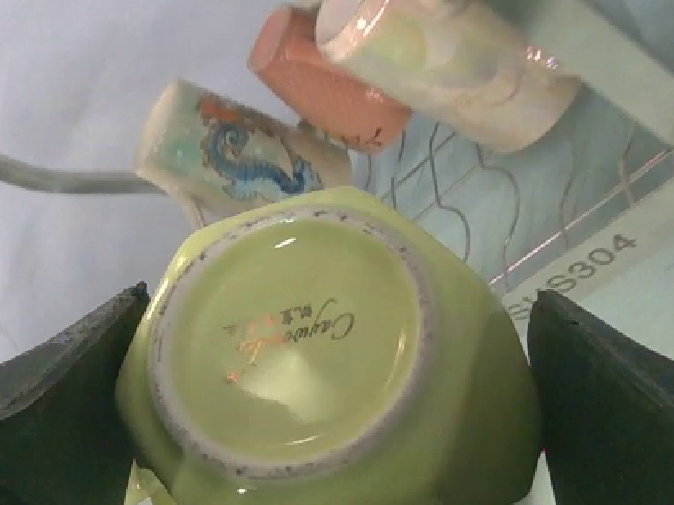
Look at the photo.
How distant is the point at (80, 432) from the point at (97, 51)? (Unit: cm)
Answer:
64.5 cm
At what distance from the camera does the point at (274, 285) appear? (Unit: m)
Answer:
0.115 m
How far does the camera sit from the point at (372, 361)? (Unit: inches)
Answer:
4.1 in
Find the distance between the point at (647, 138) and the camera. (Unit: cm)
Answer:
29.5 cm
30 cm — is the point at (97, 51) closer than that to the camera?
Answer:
no
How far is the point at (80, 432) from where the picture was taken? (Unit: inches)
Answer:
4.3 in
